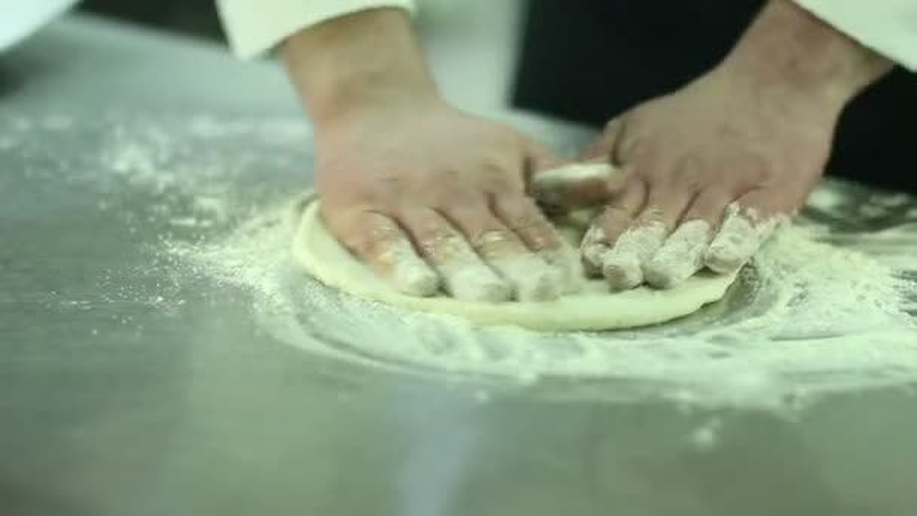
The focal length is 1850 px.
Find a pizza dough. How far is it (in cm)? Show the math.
Location: (510, 313)
Edge pixels: (296, 258), (718, 297)
Size in the image = sqrt((718 - 296)^2 + (297 - 258)^2) = 424 px
Actual size: about 24.0 cm
Depth = focal length * actual size / size in the image = 1850 * 24.0 / 424 = 104.7 cm
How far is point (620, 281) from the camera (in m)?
1.049
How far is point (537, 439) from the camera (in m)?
0.915
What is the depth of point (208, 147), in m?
1.389
